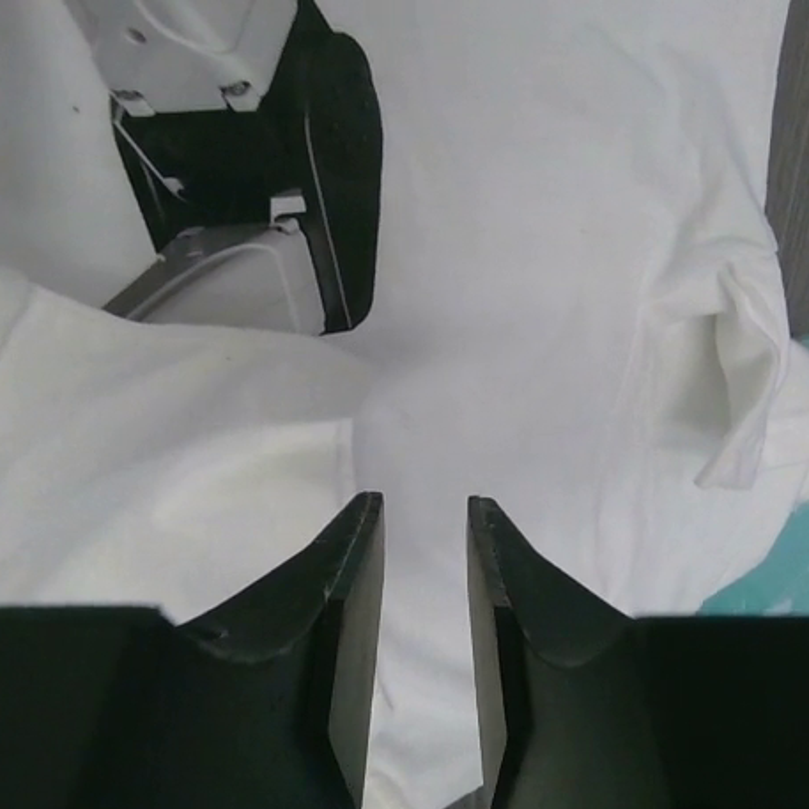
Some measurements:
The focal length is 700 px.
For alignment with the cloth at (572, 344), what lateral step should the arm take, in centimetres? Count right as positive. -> +4.8
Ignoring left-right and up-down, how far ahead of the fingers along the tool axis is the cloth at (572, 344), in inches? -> 3.5
